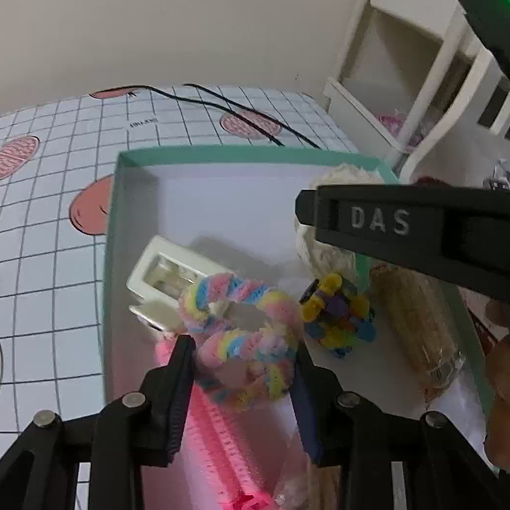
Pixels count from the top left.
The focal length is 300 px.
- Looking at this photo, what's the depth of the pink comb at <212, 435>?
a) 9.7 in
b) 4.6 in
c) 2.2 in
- b)
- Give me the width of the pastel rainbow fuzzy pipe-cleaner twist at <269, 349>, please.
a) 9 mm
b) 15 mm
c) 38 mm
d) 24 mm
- c)
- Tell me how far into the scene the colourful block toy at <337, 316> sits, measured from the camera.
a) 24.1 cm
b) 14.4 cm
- b)
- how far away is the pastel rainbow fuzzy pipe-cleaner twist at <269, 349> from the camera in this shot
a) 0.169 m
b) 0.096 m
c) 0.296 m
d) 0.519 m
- b)
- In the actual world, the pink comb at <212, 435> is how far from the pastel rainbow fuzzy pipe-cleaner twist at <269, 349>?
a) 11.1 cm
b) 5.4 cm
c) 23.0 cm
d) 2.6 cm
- b)
